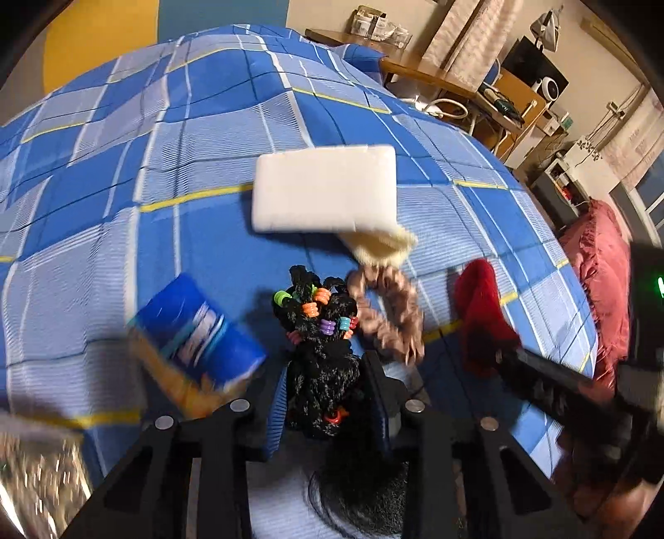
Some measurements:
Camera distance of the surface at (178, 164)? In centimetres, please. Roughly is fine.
19 centimetres
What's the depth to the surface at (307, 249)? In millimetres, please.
184 millimetres
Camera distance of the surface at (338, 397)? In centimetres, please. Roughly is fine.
10 centimetres
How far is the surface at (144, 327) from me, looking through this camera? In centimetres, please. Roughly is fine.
11 centimetres
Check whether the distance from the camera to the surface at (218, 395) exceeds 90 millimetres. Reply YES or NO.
YES
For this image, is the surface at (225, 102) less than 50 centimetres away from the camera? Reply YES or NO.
YES
